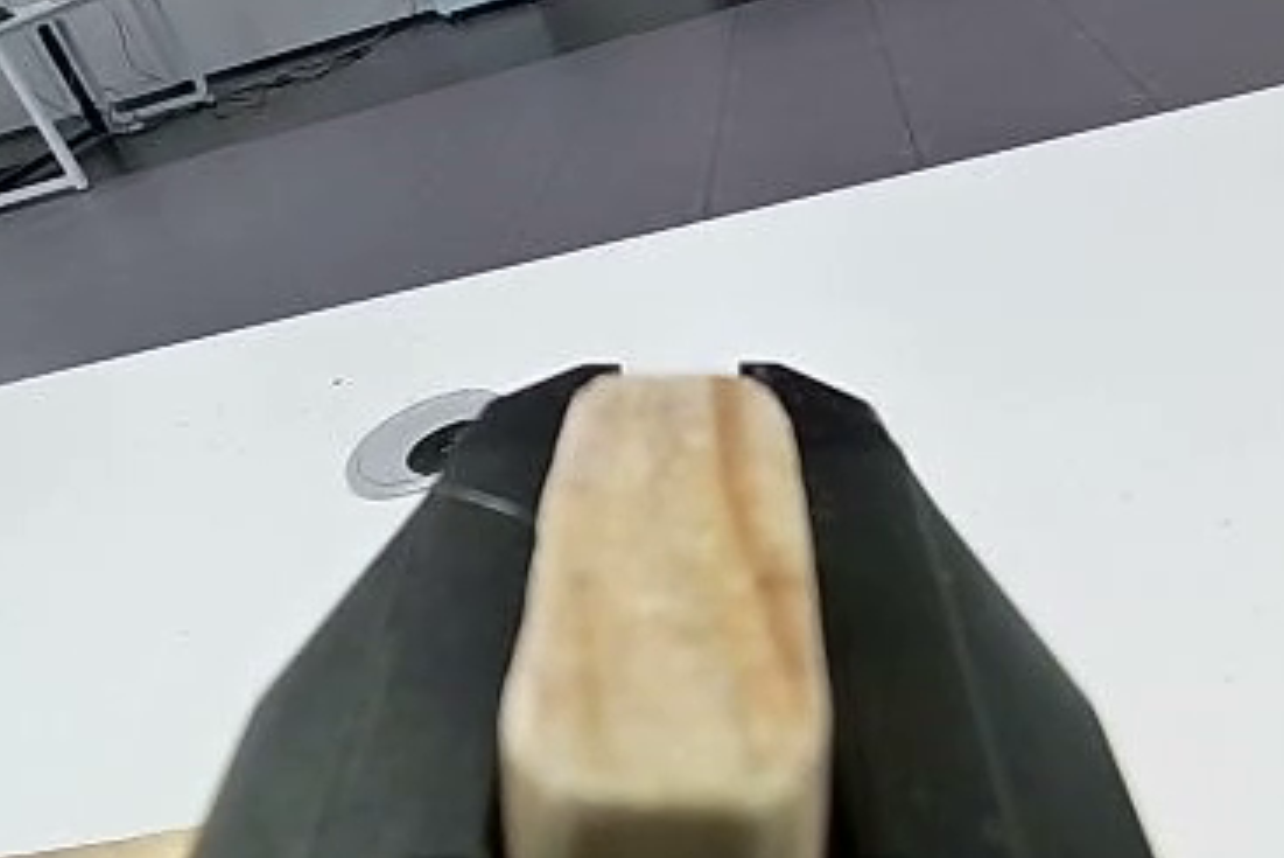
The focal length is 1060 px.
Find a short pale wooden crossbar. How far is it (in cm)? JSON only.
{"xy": [662, 649], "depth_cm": 6.6}
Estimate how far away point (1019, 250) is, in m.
0.347
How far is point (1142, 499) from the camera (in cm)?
23.8
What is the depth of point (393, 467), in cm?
33.2
